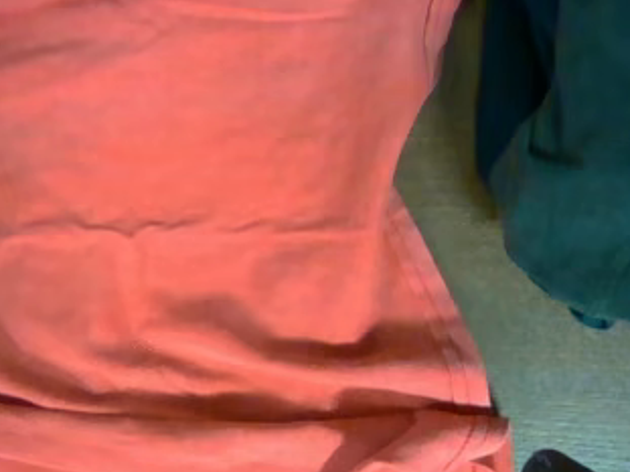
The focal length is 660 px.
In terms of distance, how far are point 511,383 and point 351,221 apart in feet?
0.339

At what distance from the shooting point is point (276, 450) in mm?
307

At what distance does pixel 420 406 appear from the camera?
306 millimetres

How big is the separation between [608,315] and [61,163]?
0.252 metres

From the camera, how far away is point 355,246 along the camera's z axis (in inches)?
12.20

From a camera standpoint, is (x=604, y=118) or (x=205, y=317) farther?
(x=205, y=317)

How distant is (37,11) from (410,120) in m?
0.193

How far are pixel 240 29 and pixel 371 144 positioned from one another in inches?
3.32

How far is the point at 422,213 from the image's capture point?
1.017 ft

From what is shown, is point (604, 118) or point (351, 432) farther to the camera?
point (351, 432)

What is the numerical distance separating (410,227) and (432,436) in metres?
0.093

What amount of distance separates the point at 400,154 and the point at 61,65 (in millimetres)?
172

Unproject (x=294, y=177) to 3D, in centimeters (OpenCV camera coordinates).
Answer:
(-1.0, -2.8, 31.2)

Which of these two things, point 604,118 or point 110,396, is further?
point 110,396

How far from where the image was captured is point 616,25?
0.240 metres

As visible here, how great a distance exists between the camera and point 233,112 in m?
0.314

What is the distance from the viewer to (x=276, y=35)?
0.314 m

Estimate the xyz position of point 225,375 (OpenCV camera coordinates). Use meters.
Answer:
(-0.043, 0.067, 0.311)

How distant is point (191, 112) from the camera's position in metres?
0.315

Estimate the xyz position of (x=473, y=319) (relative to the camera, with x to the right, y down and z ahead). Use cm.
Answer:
(7.1, 3.8, 30.8)

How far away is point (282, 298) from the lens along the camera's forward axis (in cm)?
31.1
